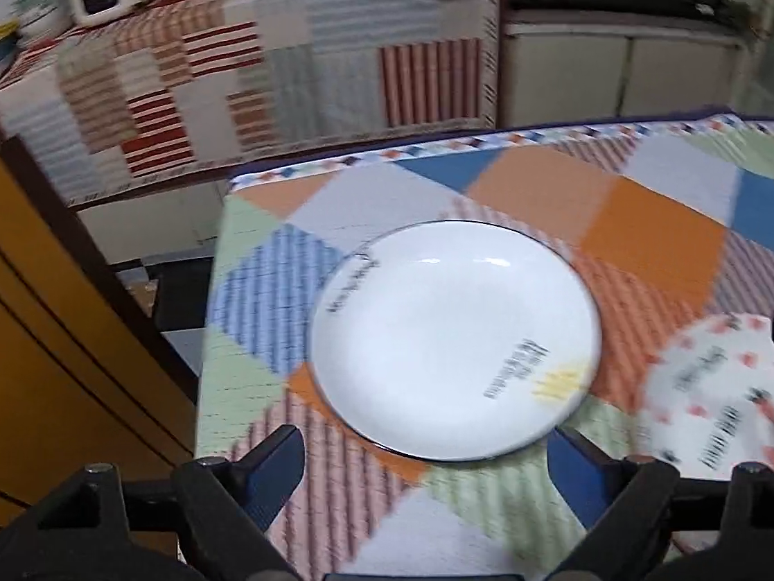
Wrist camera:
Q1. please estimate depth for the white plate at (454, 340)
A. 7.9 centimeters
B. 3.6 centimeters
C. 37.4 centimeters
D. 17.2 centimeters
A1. C

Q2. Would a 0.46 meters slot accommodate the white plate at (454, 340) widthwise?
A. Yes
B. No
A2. A

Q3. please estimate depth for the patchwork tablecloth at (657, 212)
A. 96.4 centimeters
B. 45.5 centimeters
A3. B

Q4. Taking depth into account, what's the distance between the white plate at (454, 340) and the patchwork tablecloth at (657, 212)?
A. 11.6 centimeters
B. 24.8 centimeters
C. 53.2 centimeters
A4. B

